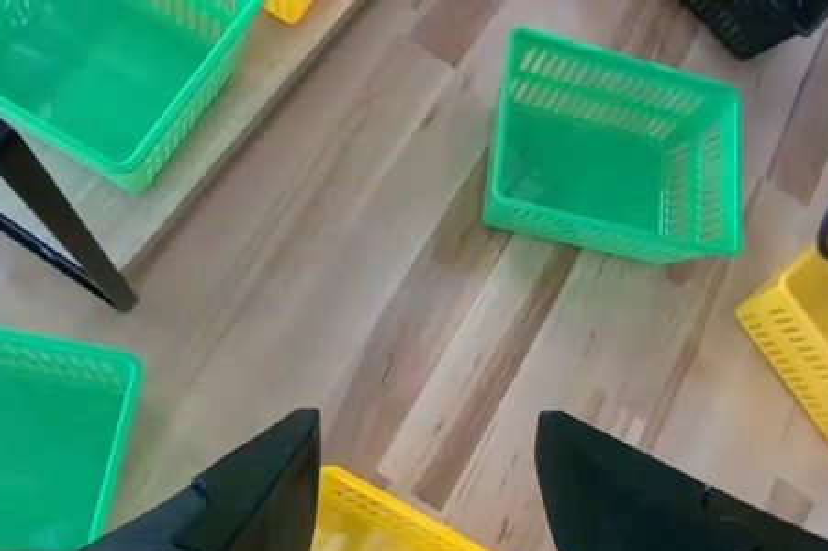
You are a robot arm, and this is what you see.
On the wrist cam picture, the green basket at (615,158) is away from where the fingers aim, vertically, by thirty-one millimetres up.
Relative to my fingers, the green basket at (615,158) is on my right.
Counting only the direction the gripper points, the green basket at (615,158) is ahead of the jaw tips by three hundred twenty-one millimetres.
